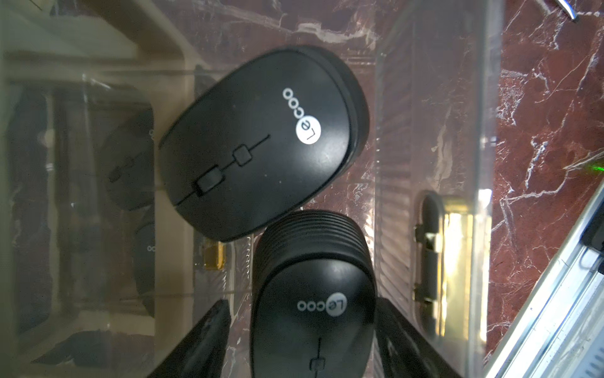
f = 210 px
My fingers need to get to the white logo at [307, 126]. Left or right, up or down, forward or back, by how much each? Answer in cm. Round it. Return JSON. Positive means right and up and forward.
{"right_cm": 0, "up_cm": 7, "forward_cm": 2}
Based on the wrist camera, what up or down move of the end effector aligns it with the black mouse at [265, 139]? Answer in cm. Round it. Return JSON. Count up as positive.
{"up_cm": 7}
Quick check: fingertips to the black mouse at [265, 139], along the approach axis, how far? Answer in cm. Round it. Return JSON.
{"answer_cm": 2}
